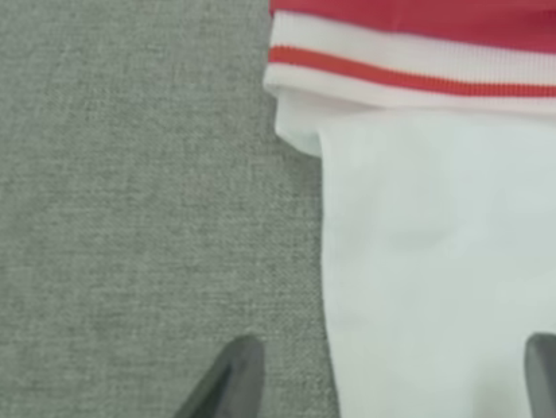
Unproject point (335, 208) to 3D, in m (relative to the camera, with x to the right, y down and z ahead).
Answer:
(0.012, 0.000, 0.139)

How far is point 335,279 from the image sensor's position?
131mm

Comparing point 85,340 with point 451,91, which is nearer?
point 85,340

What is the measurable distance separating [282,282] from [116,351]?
3.4 centimetres

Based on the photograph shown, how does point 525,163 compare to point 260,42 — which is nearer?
point 525,163

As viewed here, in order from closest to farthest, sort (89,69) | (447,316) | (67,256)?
1. (447,316)
2. (67,256)
3. (89,69)

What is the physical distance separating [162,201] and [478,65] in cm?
7.9

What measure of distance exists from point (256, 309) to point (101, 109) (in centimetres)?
6.9

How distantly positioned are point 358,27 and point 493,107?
36 millimetres

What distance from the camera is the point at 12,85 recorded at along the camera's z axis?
178 millimetres

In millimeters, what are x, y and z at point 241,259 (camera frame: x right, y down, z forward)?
(-7, 11, 139)

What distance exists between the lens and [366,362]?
12.1cm

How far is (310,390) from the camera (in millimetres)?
120

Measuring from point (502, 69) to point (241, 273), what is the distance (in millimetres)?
78

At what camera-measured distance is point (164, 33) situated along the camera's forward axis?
187 mm

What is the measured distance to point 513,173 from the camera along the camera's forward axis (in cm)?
13.9

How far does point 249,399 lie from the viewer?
9.5 cm

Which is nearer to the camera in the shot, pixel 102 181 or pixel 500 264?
pixel 500 264

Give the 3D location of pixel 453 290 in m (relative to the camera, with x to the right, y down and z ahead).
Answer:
(0.034, 0.016, 0.126)

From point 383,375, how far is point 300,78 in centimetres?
6.8

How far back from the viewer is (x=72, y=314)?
135 millimetres

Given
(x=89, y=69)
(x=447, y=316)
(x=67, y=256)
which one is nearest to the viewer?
(x=447, y=316)

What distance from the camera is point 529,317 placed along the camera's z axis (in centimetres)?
12.0
